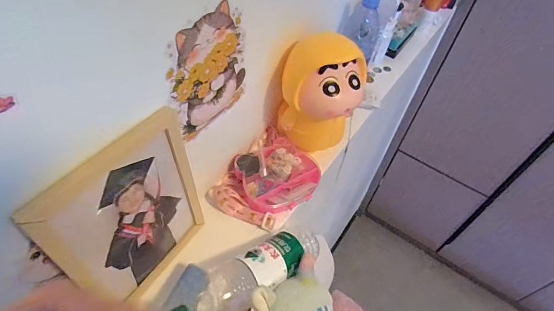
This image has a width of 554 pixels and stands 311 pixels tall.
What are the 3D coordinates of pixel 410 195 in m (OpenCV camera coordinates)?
(0.667, 0.199, 1.776)

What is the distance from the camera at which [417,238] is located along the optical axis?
182.8cm

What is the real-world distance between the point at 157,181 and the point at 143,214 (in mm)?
43

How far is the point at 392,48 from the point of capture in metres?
0.844

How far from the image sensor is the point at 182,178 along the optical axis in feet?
1.473

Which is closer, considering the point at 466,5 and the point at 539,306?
the point at 466,5

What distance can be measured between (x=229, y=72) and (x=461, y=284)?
172.0 cm

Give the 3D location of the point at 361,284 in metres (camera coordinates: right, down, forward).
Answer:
(0.471, 0.720, 1.986)

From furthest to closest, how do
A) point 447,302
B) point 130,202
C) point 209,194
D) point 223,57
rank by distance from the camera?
point 447,302 > point 209,194 > point 223,57 > point 130,202

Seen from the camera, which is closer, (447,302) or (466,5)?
(466,5)

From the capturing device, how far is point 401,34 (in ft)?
2.841

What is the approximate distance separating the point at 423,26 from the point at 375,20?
0.354 metres

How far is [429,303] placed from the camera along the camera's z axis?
179.1 centimetres

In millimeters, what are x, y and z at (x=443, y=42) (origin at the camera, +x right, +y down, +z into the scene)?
(535, -365, 1144)

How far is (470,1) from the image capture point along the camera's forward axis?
1045 mm

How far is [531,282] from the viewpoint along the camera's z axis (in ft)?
4.941

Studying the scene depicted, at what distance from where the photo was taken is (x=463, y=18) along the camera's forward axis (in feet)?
3.542

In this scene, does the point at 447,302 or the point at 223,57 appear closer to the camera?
the point at 223,57

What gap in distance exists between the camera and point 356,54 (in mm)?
544

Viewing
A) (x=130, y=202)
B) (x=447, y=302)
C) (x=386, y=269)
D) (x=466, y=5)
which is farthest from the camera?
(x=386, y=269)

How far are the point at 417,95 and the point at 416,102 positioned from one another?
0.120 ft

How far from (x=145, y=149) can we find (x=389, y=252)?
1.800 m

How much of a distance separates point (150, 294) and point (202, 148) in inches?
21.94
